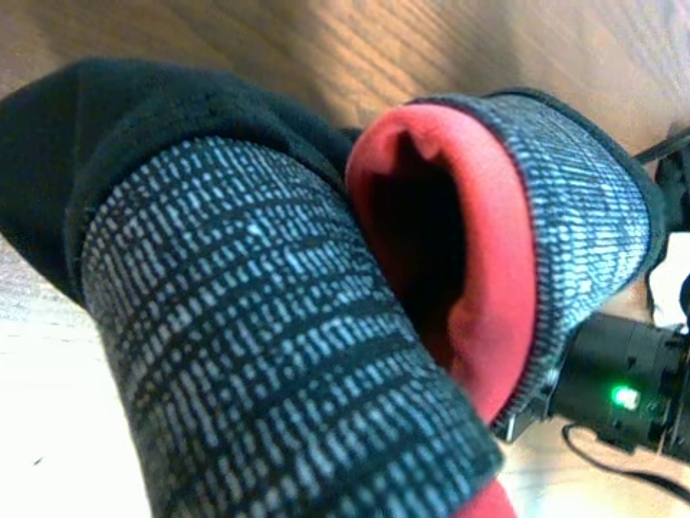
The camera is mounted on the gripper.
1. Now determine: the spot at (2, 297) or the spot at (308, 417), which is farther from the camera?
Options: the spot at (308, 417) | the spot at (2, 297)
the spot at (2, 297)
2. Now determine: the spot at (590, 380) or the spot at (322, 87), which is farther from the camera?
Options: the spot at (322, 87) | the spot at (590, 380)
the spot at (322, 87)
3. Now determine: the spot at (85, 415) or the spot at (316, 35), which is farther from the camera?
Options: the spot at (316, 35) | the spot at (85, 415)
the spot at (316, 35)
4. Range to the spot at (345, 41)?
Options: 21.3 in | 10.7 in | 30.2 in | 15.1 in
10.7 in
